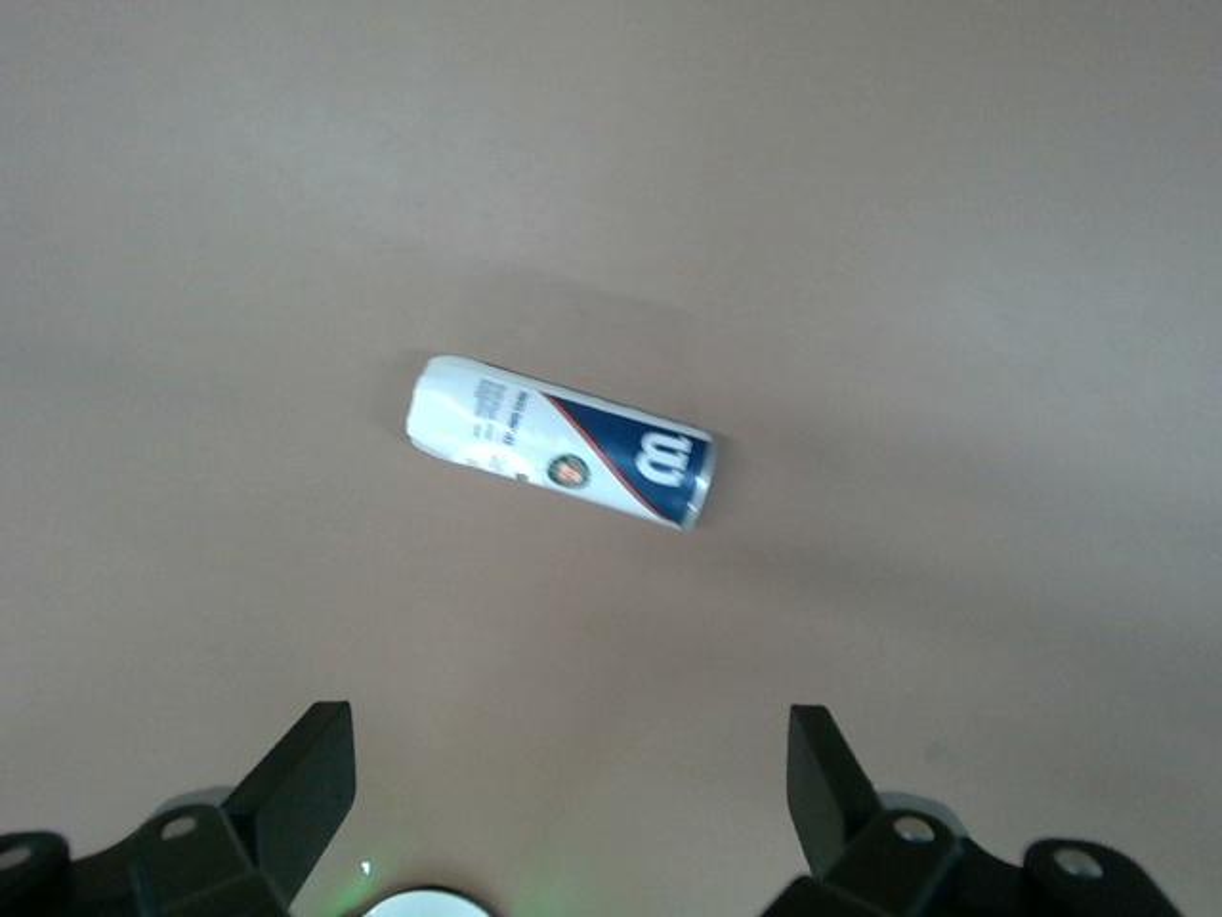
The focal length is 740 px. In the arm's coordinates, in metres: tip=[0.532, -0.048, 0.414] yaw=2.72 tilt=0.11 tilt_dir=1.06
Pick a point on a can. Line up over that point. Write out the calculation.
Can: pixel (478, 415)
Where the gripper would land: (607, 454)
Offset right in the picture ≈ -0.088 m
Offset up in the picture ≈ 0.030 m
Picture right, in the arm's axes = (cos(yaw), sin(yaw)) = (cos(2.72), sin(2.72)) = (-0.912, 0.409)
Picture up, in the arm's axes = (-sin(yaw), cos(yaw)) = (-0.409, -0.912)
Move = offset right × picture right + offset up × picture up = -0.088 × (-0.912, 0.409) + 0.030 × (-0.409, -0.912) = (0.068, -0.063) m
Target = tip + move = (0.532, -0.048) + (0.068, -0.063) = (0.600, -0.111) m
Length of the move = √(0.068² + (-0.063)²) = 0.093 m
Lined up already (within 0.02 m)? 0.093 ≥ 0.02, so no
